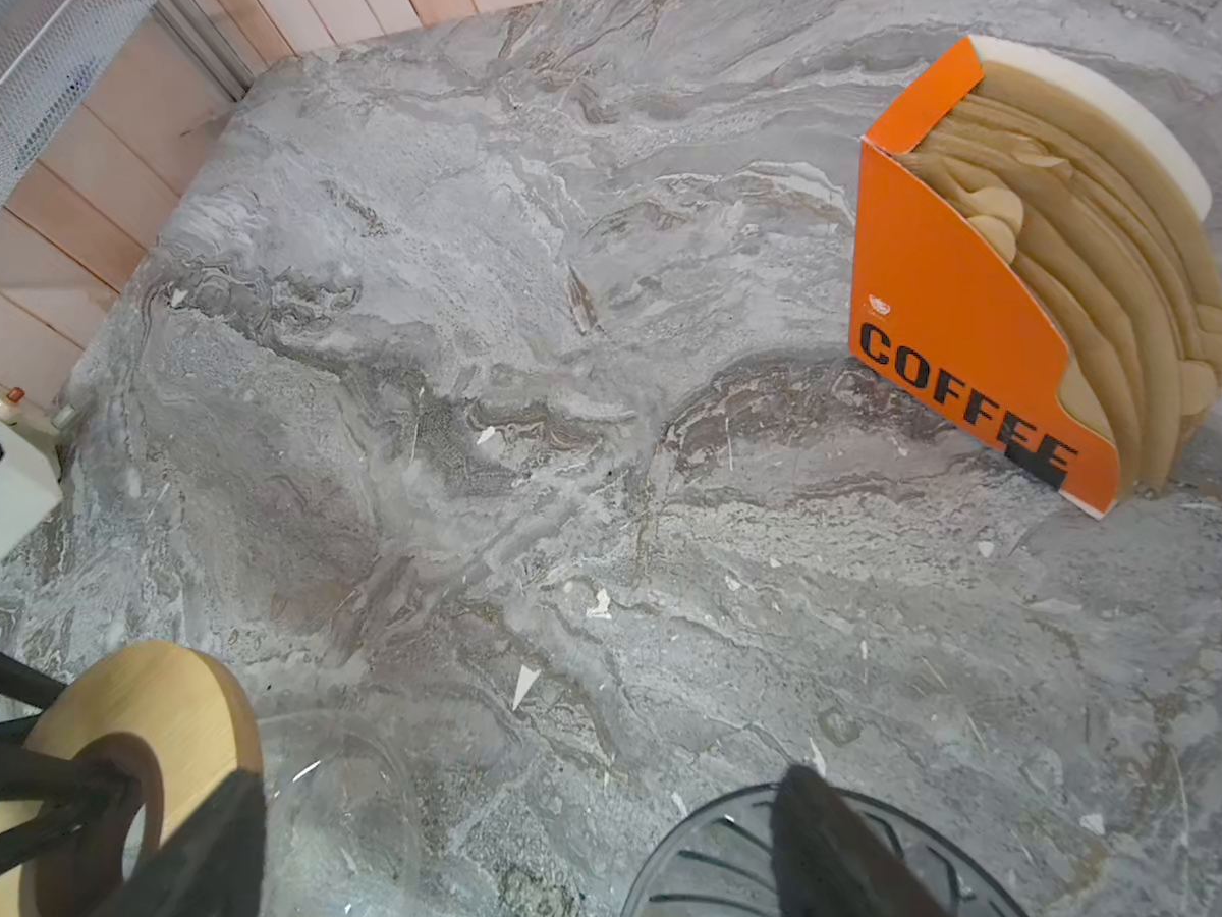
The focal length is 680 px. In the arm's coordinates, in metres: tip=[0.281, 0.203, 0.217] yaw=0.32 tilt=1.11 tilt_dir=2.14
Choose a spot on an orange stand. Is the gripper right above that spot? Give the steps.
Orange stand: pixel (961, 324)
Spot straight below the gripper: (710, 849)
Offset right in the picture: about 0.110 m
Offset up in the picture: about 0.147 m
Picture right, in the arm's axes = (cos(yaw), sin(yaw)) = (cos(0.32), sin(0.32)) = (0.949, 0.315)
Picture up, in the arm's axes = (-sin(yaw), cos(yaw)) = (-0.315, 0.949)
Move = offset right * picture right + offset up * picture up = 0.110 * (0.949, 0.315) + 0.147 * (-0.315, 0.949) = (0.058, 0.174) m
Goal = tip + move = (0.281, 0.203) + (0.058, 0.174) = (0.339, 0.377) m
Length of the move = sqrt(0.058^2 + 0.174^2) = 0.183 m
Lined up (within 0.02 m)? 0.183 >= 0.02, so no
